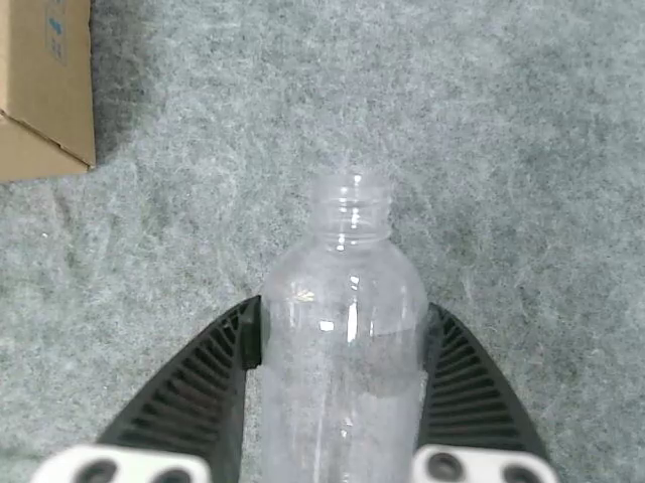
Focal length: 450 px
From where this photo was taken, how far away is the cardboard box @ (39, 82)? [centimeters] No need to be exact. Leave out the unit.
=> 15
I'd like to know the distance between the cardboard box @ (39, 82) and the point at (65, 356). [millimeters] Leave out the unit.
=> 102
